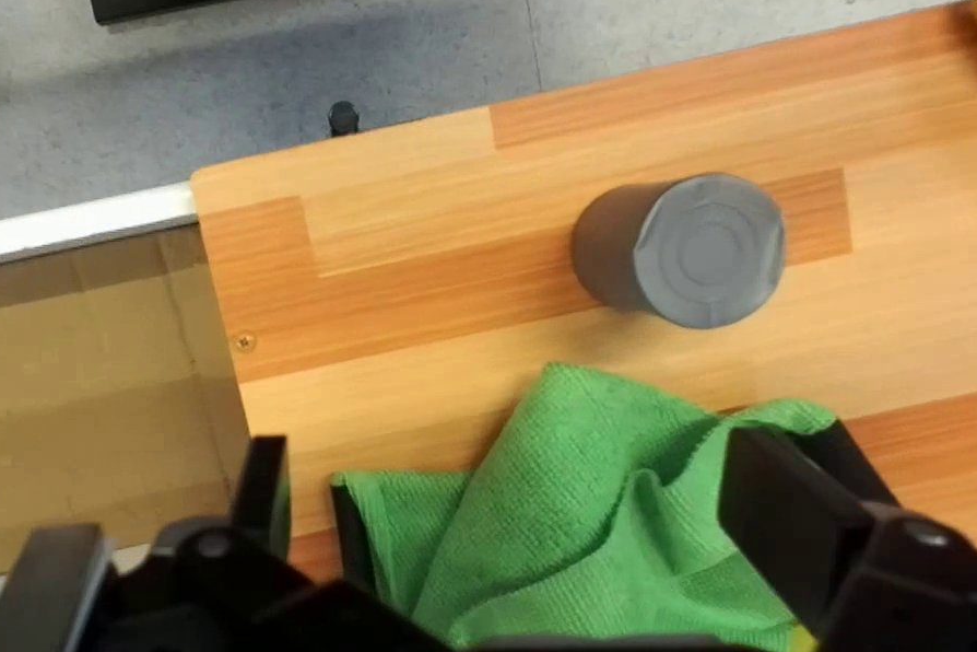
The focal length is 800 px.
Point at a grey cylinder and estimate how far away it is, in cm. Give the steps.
Position in the image: (677, 242)
Opposite edges: (670, 182), (690, 328)
Apparent span = sqrt((690 - 670)^2 + (328 - 182)^2) = 147 px
Actual span: about 4.2 cm
Depth = focal length * actual span / apparent span = 800 * 4.2 / 147 = 22.9 cm
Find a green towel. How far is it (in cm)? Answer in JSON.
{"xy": [561, 543], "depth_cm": 27.6}
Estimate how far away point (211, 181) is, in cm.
29.1
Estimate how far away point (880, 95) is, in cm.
29.3
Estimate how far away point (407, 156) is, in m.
0.292
